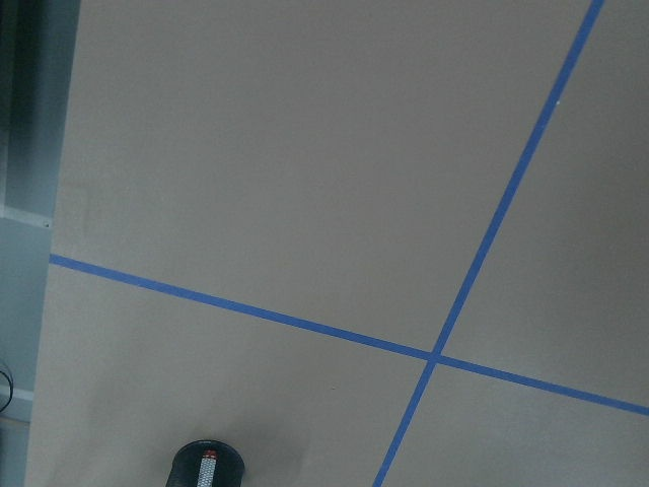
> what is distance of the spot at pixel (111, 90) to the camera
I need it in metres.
Approx. 0.400m.
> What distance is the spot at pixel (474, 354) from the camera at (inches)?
Approx. 19.7in.
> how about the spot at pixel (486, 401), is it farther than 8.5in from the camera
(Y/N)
Y.
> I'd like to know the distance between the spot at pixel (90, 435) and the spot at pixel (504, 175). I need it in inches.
Approx. 20.5in.
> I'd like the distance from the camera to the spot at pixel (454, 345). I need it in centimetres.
Approx. 49.6cm.
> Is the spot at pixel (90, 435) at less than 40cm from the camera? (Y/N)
N.
